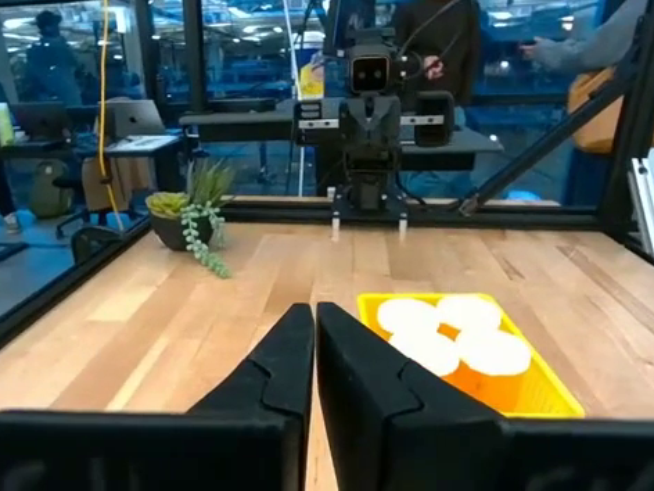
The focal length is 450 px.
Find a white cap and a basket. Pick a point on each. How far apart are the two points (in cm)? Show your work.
White cap: pixel (495, 352), depth ≈ 30.0 cm
Basket: pixel (546, 401), depth ≈ 27.4 cm
Offset across the image ≈ 3.0 cm
Depth offset = 30.0 − 27.4 = 2.6 cm
Total distance = √(offset across the image² + depth offset²) = √(3.0² + 2.6²) = 4.0 cm
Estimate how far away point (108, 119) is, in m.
2.292
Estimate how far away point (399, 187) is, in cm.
76.0
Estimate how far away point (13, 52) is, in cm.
342.4
